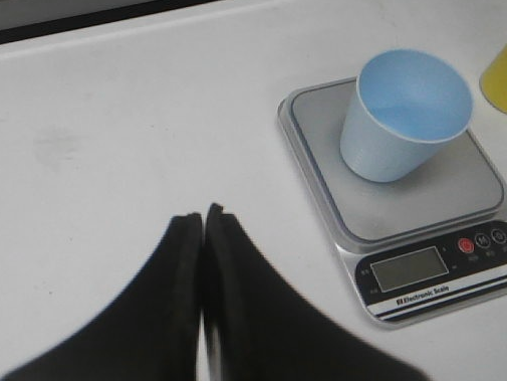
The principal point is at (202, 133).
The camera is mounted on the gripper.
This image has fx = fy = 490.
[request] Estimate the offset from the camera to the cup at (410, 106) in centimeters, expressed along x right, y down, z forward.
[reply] [15.2, -2.0, 36.3]
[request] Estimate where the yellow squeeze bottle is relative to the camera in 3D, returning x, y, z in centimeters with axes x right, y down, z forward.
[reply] [27.0, -4.8, 44.8]
